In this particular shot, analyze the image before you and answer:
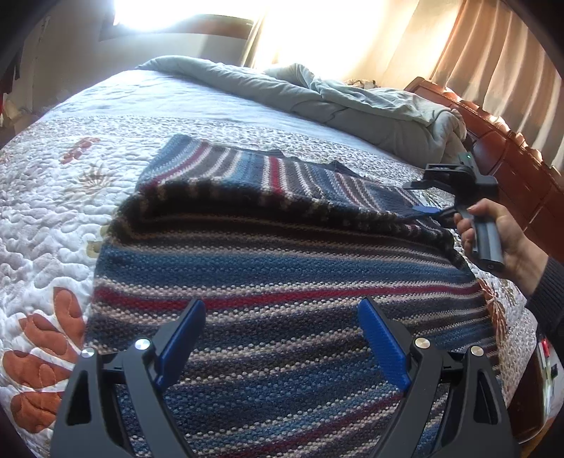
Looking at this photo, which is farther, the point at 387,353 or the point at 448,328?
the point at 448,328

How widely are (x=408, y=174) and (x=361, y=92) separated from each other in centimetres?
44.3

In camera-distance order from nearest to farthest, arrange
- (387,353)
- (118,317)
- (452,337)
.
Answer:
(387,353) < (118,317) < (452,337)

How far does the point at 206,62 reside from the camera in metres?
0.738

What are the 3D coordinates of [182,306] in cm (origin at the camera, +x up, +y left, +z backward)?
(-4.4, 6.6, -12.9)

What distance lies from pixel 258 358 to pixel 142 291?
9.0 cm

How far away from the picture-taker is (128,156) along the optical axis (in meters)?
0.250

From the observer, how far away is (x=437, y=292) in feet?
0.683

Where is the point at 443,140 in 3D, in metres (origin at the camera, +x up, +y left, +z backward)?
(0.421, -0.686, -0.652)

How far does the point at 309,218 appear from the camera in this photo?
0.228m

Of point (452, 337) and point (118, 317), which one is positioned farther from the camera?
point (452, 337)

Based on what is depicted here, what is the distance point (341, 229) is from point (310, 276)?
0.298 feet

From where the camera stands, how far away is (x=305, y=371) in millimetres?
125

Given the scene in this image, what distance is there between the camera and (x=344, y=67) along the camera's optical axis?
1.441m

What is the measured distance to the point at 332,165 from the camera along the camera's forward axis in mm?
415

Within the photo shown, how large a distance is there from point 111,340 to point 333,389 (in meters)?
0.150

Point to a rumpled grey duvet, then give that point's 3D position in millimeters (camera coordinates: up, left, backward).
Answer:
(317, 98), at (542, -137, -695)

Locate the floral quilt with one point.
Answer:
(53, 211)

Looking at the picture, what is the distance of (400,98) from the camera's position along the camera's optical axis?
0.721 meters

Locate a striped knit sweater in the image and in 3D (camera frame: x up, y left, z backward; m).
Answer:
(282, 260), at (-0.018, 0.000, -0.185)
